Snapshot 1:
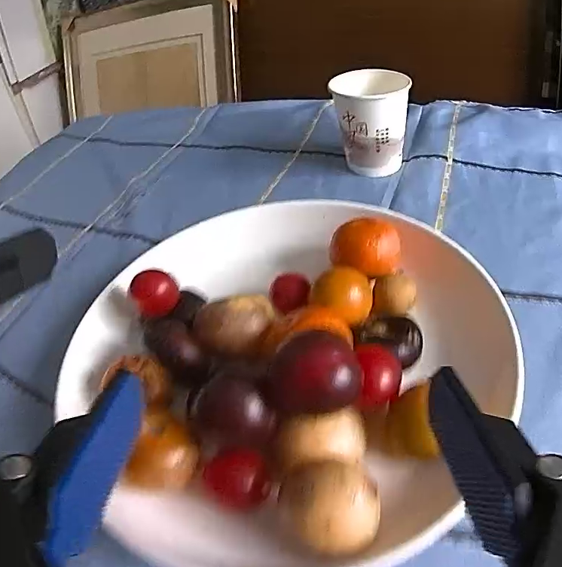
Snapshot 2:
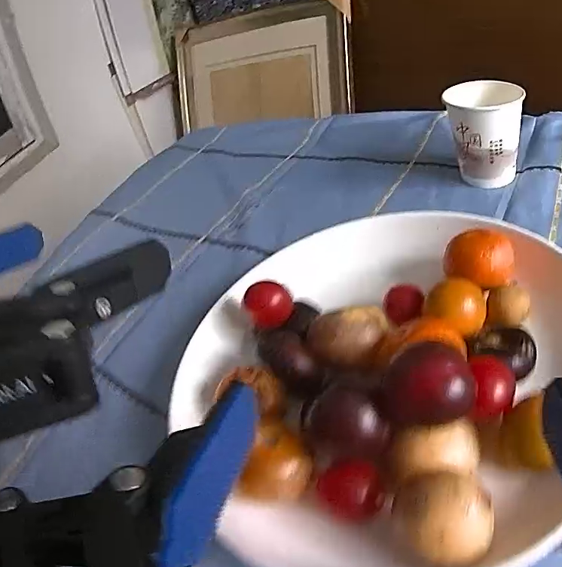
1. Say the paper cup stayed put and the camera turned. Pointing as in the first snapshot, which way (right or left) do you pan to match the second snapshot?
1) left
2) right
1)
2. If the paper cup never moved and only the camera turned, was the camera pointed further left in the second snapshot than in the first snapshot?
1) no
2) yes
2)
